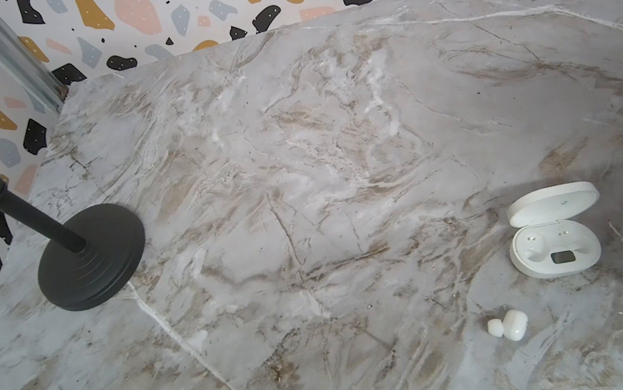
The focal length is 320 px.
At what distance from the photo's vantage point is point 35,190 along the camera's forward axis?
0.426m

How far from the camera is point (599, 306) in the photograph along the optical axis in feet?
0.763

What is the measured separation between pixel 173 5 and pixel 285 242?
40.3cm

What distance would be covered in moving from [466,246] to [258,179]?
22.0 centimetres

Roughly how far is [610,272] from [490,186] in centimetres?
10.8

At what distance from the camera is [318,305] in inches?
10.67

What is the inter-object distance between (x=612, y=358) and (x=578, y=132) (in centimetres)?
19.8

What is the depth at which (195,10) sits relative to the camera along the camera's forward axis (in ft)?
1.696

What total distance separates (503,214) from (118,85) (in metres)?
0.555

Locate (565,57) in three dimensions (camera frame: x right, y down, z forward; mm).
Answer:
(278, -138, 375)

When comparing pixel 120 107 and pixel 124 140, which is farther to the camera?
pixel 120 107

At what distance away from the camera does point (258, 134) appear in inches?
15.86

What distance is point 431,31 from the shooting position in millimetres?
444

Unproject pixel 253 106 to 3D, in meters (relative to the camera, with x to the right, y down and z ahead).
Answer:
(-0.077, -0.103, 0.433)

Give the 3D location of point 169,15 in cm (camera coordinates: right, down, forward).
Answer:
(-21.5, -24.8, 51.7)

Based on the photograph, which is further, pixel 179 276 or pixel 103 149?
pixel 103 149

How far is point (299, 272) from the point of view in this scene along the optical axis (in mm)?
292

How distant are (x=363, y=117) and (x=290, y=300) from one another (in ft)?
0.707

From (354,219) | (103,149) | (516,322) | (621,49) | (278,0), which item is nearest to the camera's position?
(516,322)

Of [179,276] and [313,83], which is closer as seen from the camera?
[179,276]

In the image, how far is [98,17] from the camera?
1.668 feet

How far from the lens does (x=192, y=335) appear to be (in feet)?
0.909

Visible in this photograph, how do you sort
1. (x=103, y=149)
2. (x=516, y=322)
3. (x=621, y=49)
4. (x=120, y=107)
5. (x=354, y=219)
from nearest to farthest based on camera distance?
(x=516, y=322) → (x=354, y=219) → (x=621, y=49) → (x=103, y=149) → (x=120, y=107)
